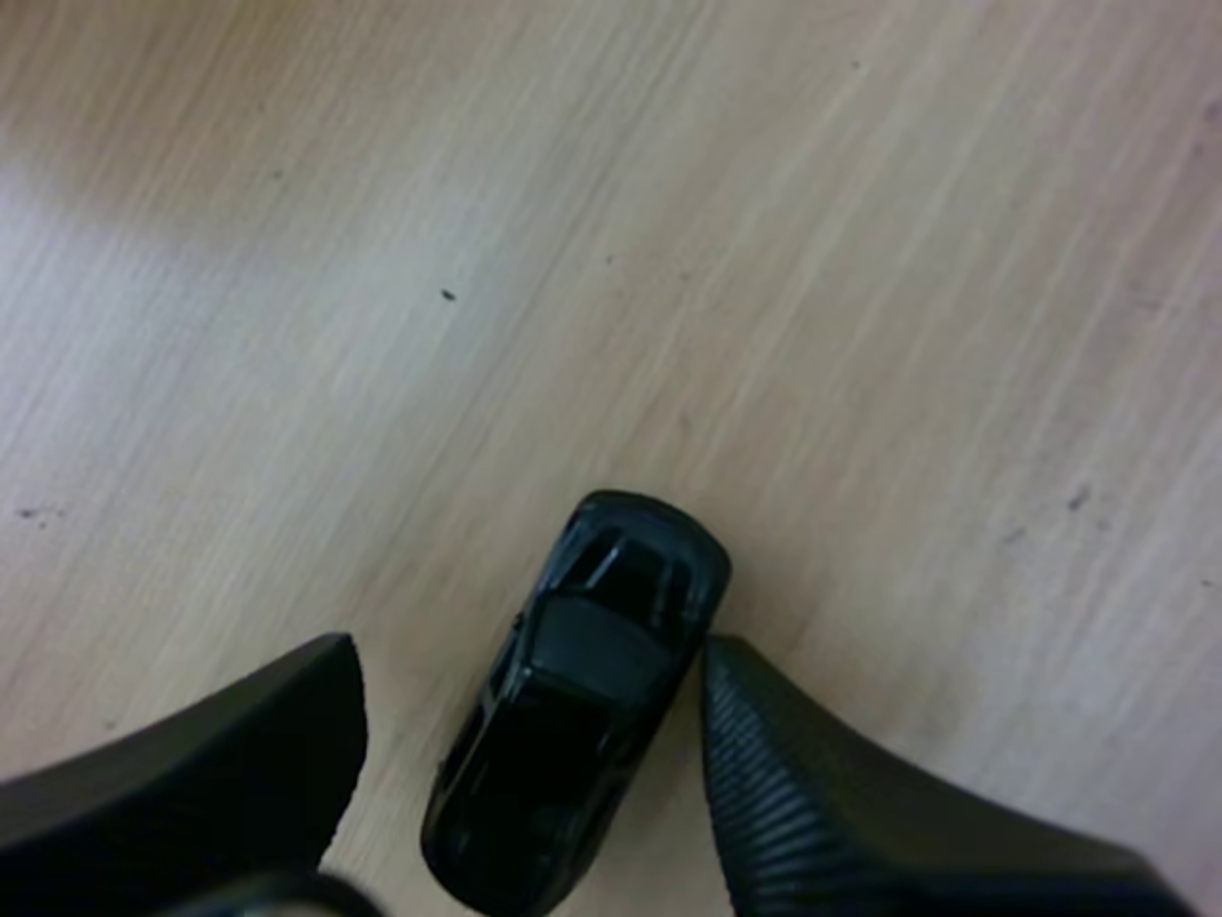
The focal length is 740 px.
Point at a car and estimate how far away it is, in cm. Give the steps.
Location: (537, 772)
Edges: (493, 666), (648, 745)
Size in the image = √((648 − 493)² + (745 − 666)²) = 174 px
Physical size ≈ 2.8 cm
Depth = focal length × physical size / size in the image = 740 × 2.8 / 174 = 11.9 cm
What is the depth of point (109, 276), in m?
0.146
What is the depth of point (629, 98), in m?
0.132
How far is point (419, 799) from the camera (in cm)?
13.4
